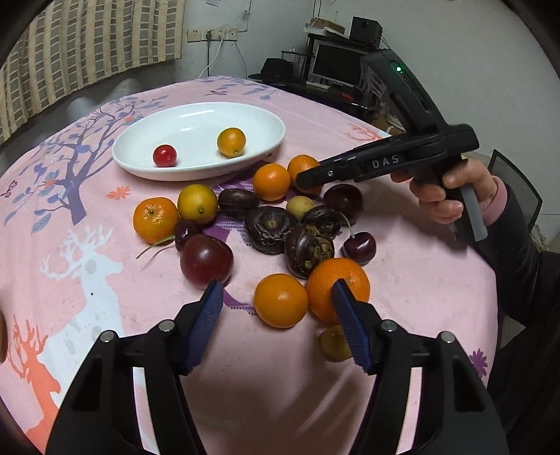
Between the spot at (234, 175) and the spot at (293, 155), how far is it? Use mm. About 100 mm
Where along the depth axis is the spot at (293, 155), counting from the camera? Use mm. About 293 mm
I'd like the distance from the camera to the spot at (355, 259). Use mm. About 172 mm
